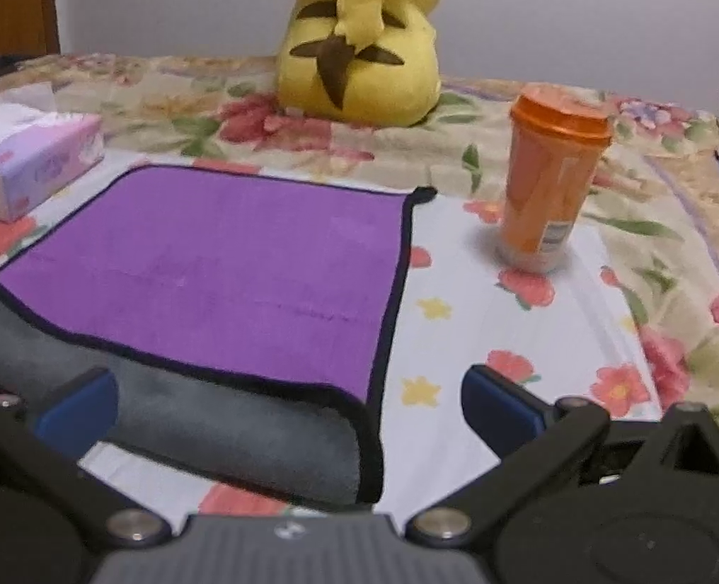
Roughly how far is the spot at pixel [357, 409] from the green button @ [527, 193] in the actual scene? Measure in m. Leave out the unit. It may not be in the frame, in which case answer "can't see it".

can't see it

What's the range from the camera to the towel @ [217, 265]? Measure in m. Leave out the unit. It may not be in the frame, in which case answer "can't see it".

0.376

